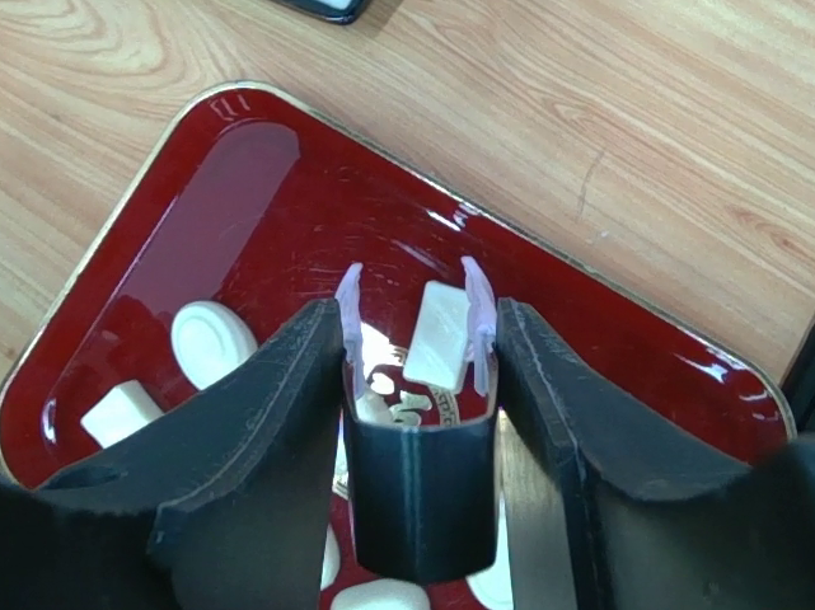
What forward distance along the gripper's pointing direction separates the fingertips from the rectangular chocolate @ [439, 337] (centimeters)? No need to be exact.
7 cm
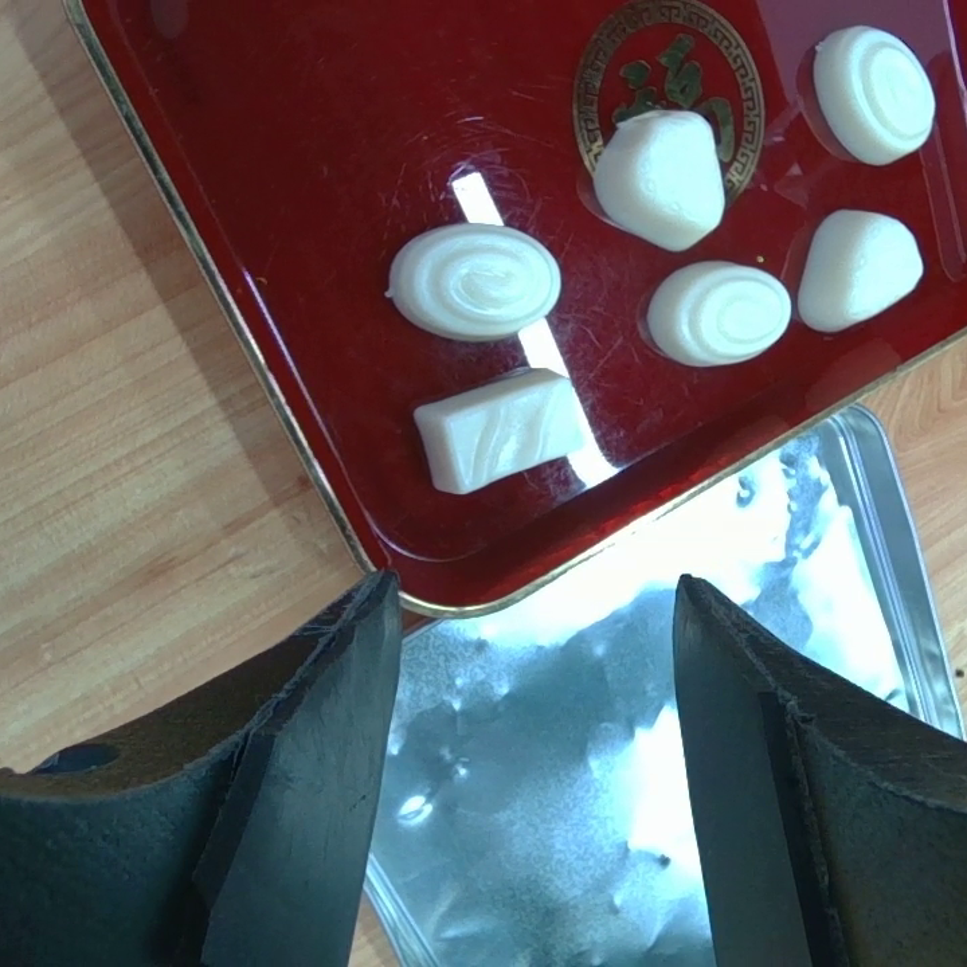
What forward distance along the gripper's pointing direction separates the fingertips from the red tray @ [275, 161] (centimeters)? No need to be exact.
9 cm
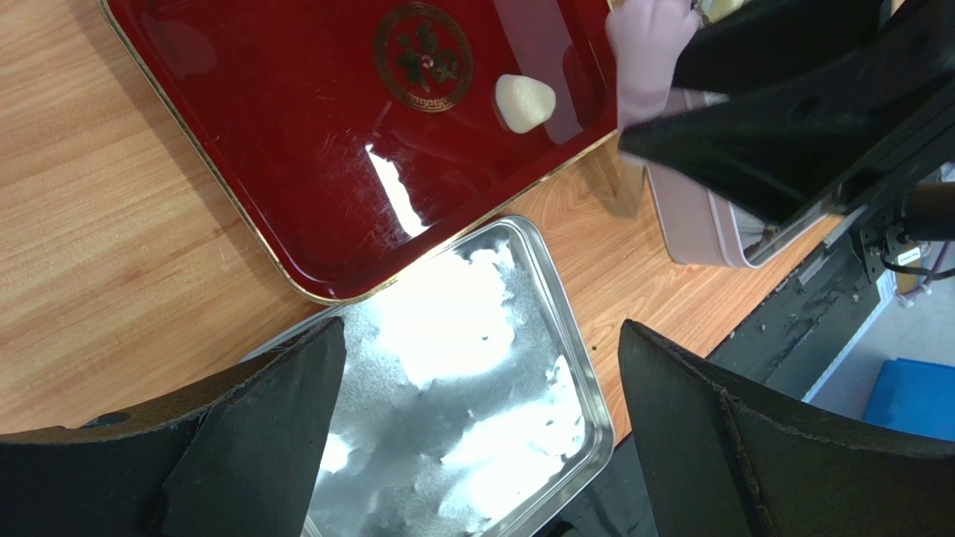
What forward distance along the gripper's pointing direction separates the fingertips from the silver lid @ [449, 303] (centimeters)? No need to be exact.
8 cm
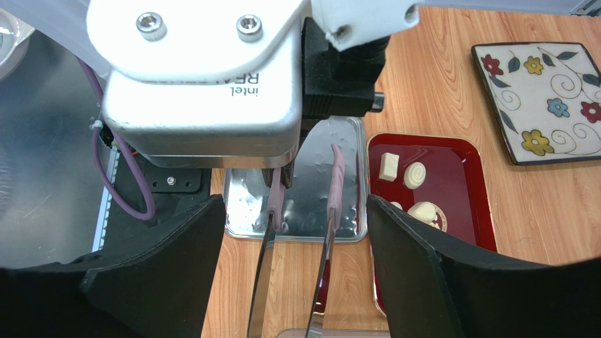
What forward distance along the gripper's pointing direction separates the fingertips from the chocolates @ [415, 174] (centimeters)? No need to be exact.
17 cm
